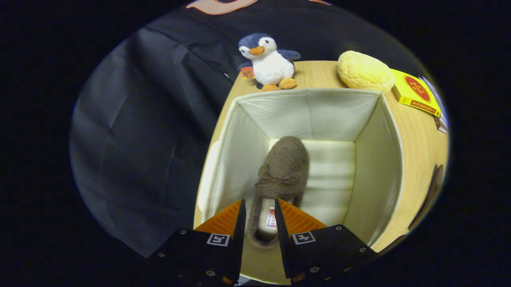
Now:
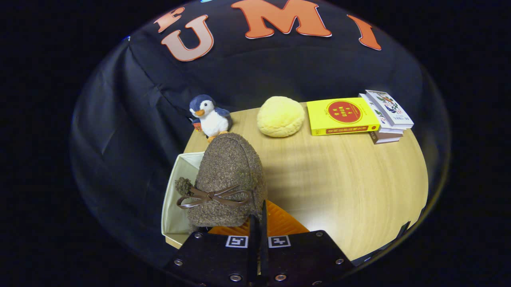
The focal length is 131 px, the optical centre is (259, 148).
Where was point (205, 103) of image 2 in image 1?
[266, 40]
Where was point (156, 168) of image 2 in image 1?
[182, 135]
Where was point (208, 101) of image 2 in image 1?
[270, 38]
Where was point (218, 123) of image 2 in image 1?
[282, 67]
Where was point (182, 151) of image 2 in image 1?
[215, 112]
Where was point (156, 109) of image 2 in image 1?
[181, 65]
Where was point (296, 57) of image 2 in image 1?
out of view
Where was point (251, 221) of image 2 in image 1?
on the gripper
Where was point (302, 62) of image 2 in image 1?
out of view
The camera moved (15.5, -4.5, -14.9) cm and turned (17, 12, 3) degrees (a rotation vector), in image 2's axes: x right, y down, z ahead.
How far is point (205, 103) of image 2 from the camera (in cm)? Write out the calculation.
Same point in image 1: (266, 40)
Lens distortion: too large to triangulate
Estimated depth ≈ 44.5 cm
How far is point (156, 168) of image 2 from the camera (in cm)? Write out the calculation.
Same point in image 1: (182, 135)
Lens distortion: too large to triangulate
Estimated depth ≈ 71.7 cm
